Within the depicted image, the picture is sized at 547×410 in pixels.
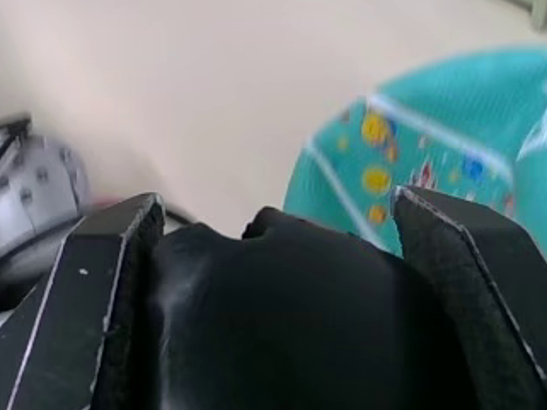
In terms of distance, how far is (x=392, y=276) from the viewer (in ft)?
0.272

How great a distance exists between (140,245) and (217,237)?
10 mm

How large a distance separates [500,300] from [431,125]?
21.9cm

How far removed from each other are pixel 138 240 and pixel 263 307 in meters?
0.019

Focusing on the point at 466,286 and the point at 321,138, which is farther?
the point at 321,138

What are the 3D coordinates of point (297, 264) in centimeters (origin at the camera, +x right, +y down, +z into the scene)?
(0.3, 0.7, 8.0)

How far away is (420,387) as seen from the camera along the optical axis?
72 millimetres

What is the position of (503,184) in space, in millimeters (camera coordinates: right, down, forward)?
(84, -8, 250)

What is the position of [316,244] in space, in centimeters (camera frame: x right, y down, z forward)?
(0.5, 0.5, 8.4)

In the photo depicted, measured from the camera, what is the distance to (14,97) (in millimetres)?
452

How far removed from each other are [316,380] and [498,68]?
221mm

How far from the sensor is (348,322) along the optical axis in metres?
0.075

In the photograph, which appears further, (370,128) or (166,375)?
(370,128)

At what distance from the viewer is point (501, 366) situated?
67mm

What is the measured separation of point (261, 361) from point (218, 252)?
0.57 inches

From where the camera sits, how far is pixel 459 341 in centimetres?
7.7

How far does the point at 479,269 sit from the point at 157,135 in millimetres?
379

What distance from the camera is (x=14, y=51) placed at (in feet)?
1.597

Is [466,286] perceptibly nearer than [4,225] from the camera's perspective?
Yes

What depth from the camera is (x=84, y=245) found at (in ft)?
0.250

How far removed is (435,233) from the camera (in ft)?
0.281
